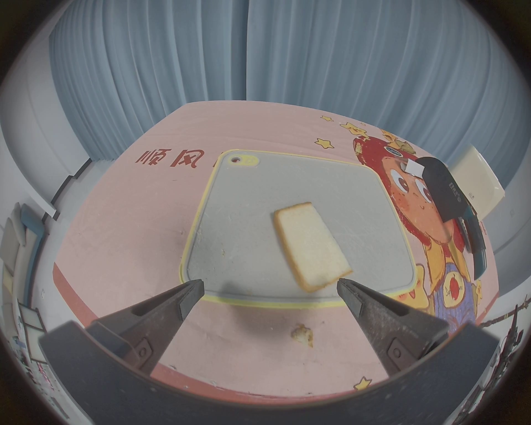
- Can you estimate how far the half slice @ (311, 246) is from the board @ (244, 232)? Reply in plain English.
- Just about 2.5 inches.
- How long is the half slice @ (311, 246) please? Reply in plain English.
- 3.1 inches, roughly.
